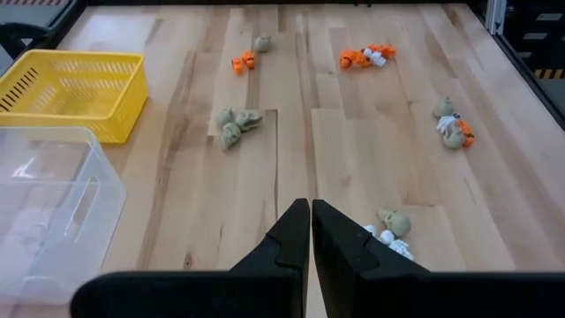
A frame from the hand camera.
Please determine whether the spot at column 465, row 151 is closer to the camera than the spot at column 391, row 238. (yes/no) -> No
I want to know how far the spot at column 469, row 244 is from the camera. -> 27.4 centimeters
depth of the spot at column 478, row 56 -> 44.7 centimeters
What is the depth value of the spot at column 236, row 225? -> 28.6 centimeters
Along the viewing direction, how far away is the spot at column 470, row 147? -> 34.3 centimeters
Find the depth of the spot at column 227, row 18. -> 51.0 centimeters
